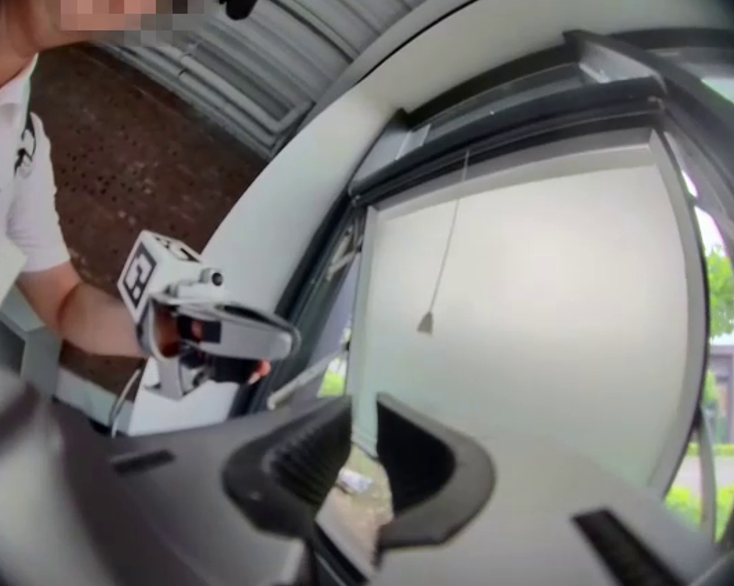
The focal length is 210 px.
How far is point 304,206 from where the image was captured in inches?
24.36

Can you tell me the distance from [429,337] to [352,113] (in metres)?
0.94

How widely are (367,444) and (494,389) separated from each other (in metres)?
0.40

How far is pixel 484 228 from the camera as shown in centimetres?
43.0

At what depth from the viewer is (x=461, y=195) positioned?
18.97 inches

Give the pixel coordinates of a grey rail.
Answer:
(607,79)

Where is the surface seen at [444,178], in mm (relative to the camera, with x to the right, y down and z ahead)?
(201, -294, 478)

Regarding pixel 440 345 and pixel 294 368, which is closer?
pixel 440 345

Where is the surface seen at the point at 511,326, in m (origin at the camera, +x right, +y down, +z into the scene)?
(0.284, 0.065, 0.362)

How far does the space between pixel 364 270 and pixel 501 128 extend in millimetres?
522

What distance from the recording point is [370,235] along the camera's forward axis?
685mm

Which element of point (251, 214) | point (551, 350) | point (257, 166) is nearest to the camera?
point (551, 350)

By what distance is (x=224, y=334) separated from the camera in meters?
0.14

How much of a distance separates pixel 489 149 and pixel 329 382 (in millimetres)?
766

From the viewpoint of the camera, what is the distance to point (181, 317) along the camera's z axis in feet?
0.47

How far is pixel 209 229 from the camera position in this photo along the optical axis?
4.258 feet

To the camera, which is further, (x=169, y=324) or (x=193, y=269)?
(x=193, y=269)

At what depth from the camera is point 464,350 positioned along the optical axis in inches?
16.71
